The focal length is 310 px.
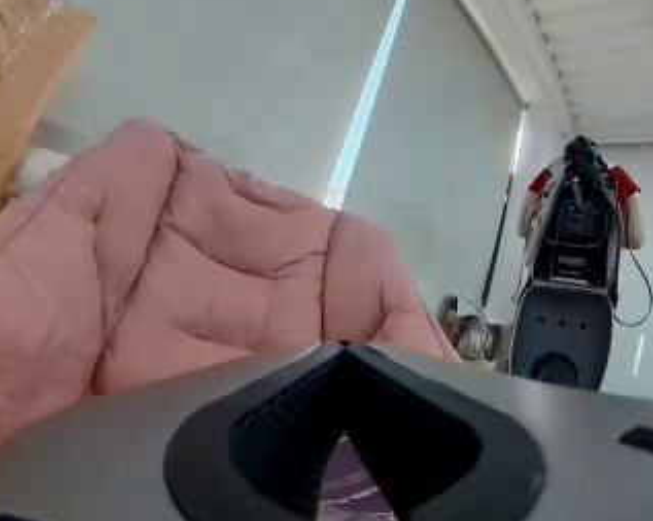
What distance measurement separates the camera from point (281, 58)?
90.8 cm

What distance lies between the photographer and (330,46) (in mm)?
1005

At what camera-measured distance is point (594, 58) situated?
171.3 centimetres

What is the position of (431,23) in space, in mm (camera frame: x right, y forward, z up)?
(580, 1334, 1283)

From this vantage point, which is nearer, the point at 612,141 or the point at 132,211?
the point at 132,211

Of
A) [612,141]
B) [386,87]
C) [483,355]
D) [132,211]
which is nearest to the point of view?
[132,211]

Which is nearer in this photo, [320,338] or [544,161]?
[320,338]

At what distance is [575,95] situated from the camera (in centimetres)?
223.3

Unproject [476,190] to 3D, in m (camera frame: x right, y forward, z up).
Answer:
(0.998, 1.888, 0.438)

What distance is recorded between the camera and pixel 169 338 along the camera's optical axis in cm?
43.7

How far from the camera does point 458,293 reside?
1943 mm

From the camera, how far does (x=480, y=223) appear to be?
6.563ft

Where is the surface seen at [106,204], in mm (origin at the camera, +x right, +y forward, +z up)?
(-308, 382, 66)

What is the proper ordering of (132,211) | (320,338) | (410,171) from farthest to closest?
(410,171)
(320,338)
(132,211)

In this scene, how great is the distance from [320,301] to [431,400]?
53.9 cm

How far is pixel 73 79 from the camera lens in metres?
0.587

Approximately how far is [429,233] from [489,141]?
3.132 ft

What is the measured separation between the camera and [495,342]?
82.37 inches

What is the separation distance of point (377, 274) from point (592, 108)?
3.418 metres

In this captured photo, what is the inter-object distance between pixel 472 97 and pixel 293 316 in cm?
188.9

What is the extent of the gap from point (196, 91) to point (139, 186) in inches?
19.92

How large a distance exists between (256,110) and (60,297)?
2.696 ft

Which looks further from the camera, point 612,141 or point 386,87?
point 612,141
